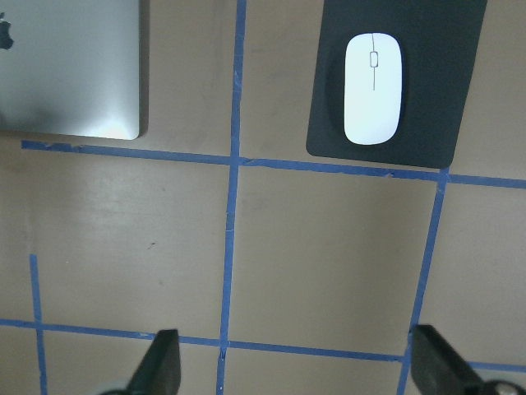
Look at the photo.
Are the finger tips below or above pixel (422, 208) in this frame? below
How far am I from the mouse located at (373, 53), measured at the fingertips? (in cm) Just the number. 31.6
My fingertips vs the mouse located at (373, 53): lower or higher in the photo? lower
